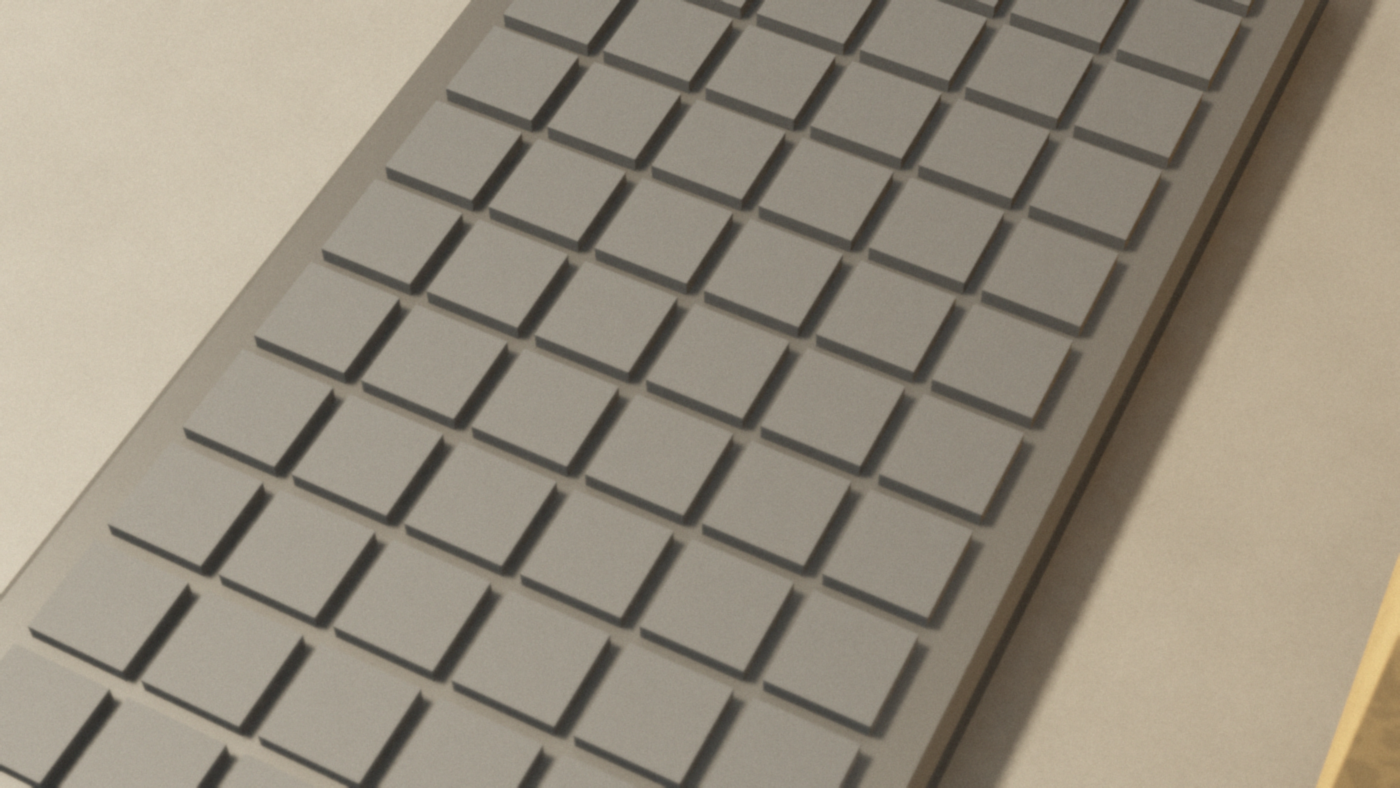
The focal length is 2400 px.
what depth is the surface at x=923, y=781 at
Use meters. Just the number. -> 0.322
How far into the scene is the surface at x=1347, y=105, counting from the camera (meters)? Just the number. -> 0.411
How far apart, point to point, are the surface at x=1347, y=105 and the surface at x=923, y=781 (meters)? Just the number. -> 0.157
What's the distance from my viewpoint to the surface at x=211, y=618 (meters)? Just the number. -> 0.333
